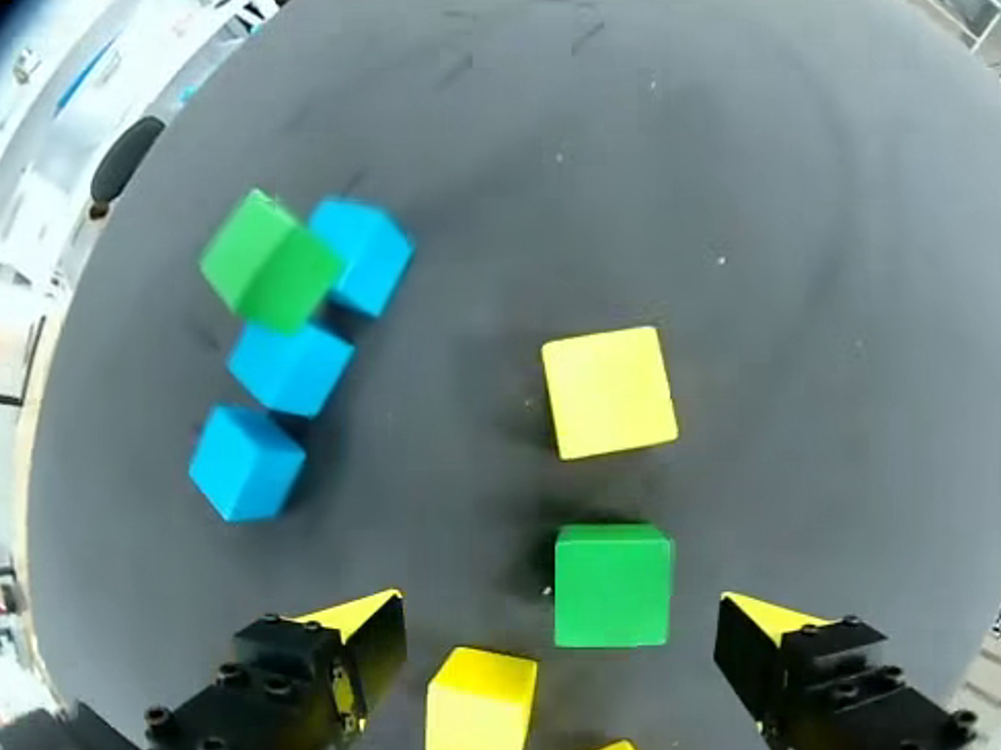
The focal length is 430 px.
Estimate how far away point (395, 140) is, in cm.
15.1
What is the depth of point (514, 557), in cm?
13.8
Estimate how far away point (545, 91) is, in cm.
14.8
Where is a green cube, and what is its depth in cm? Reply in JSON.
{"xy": [611, 586], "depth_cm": 10.5}
